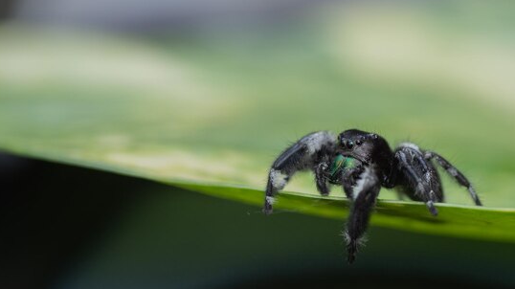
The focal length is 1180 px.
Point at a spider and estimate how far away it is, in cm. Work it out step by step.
Position in the image: (362, 173)
Edge pixels: (272, 167), (471, 185)
Span in pixels = √((471 − 272)² + (185 − 167)²) = 200 px
True span ≈ 1.4 cm
Depth = focal length × true span / span in pixels = 1180 × 1.4 / 200 = 8.3 cm
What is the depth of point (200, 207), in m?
0.09
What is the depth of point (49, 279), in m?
0.09
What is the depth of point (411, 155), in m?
0.08
